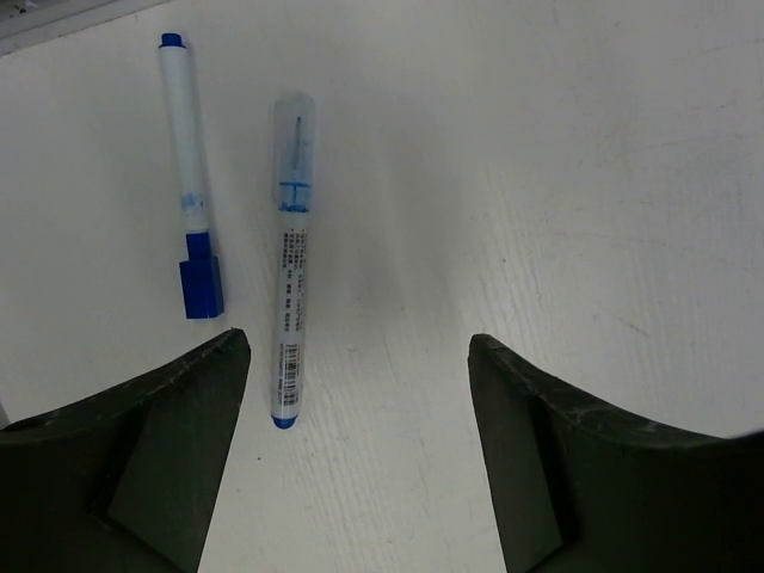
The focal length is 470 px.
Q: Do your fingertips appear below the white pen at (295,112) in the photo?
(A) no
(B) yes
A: (B)
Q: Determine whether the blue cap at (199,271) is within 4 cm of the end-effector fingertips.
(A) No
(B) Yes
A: (A)
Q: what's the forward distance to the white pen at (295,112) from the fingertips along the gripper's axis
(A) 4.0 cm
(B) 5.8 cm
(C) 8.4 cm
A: (C)
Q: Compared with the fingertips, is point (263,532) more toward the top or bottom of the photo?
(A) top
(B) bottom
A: (B)
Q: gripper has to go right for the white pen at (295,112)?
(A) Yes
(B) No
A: (B)
